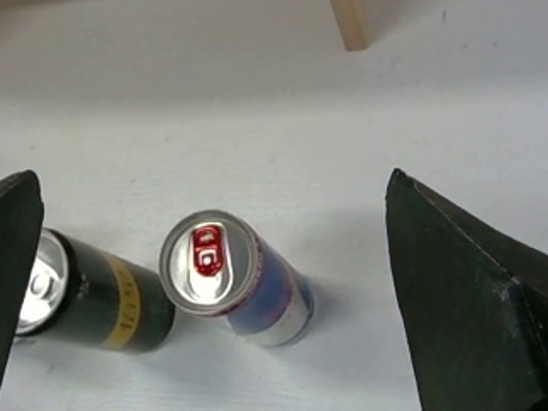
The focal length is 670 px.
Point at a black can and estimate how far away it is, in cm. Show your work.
Pixel: (90, 299)
Edges: (89, 345), (113, 254)
Span in the image = √((113 − 89)² + (345 − 254)²) = 94 px
True span ≈ 5.0 cm
Depth = focal length × true span ÷ span in the image = 670 × 5.0 ÷ 94 = 35.6 cm
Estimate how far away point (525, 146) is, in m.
0.43
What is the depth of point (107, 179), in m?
0.52
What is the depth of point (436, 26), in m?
0.49
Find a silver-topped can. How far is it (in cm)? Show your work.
Pixel: (218, 267)
Edges: (219, 317), (260, 236)
Span in the image = √((260 − 219)² + (317 − 236)²) = 91 px
True span ≈ 4.2 cm
Depth = focal length × true span ÷ span in the image = 670 × 4.2 ÷ 91 = 30.9 cm
